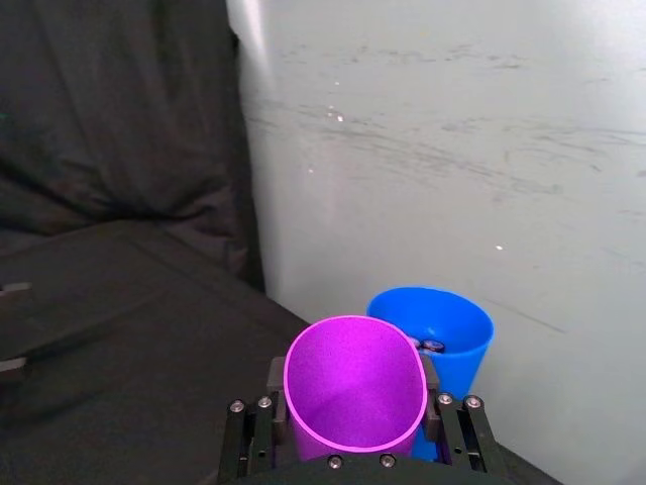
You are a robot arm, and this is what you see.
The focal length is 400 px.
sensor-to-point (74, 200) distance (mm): 696
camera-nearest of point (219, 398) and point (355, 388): point (355, 388)
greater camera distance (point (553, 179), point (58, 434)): point (553, 179)
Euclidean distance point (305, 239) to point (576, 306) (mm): 551
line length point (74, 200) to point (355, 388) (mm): 707
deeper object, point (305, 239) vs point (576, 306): point (305, 239)
